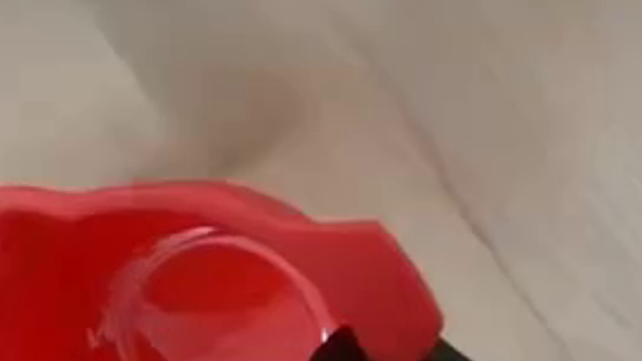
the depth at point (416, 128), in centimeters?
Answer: 17 cm
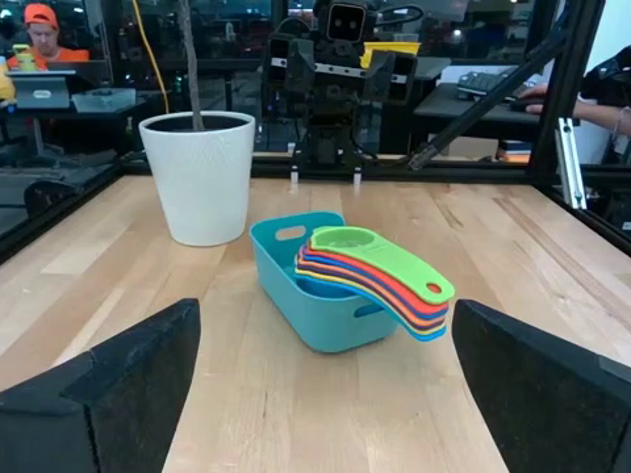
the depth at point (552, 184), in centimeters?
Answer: 74 cm
